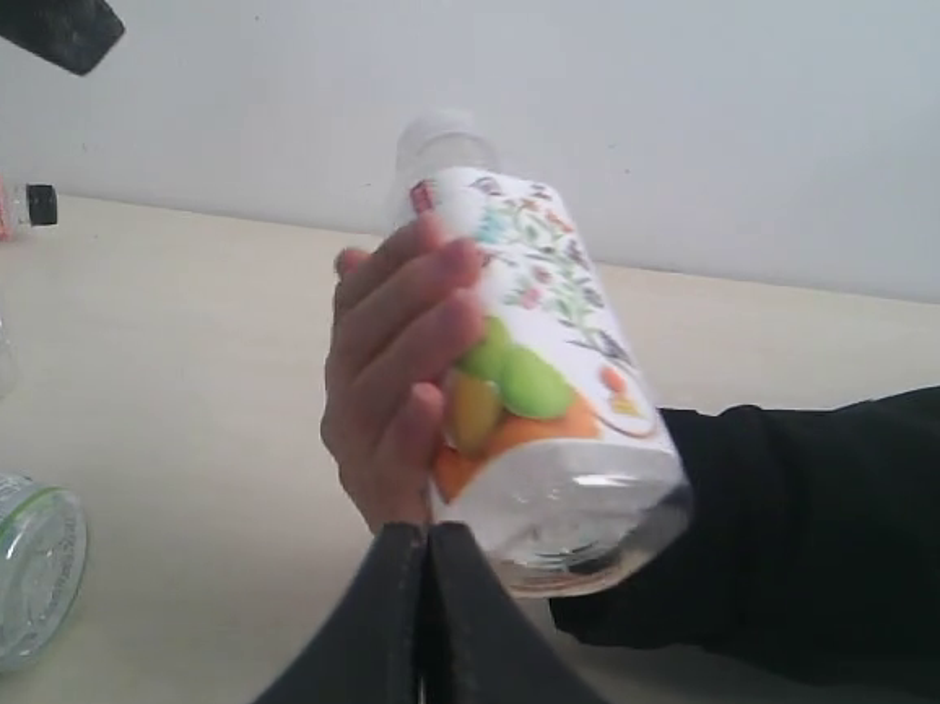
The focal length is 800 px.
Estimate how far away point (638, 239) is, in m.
0.688
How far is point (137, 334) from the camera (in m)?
0.533
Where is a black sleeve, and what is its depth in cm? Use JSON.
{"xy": [804, 573], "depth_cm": 27.1}
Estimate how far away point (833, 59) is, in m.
0.590
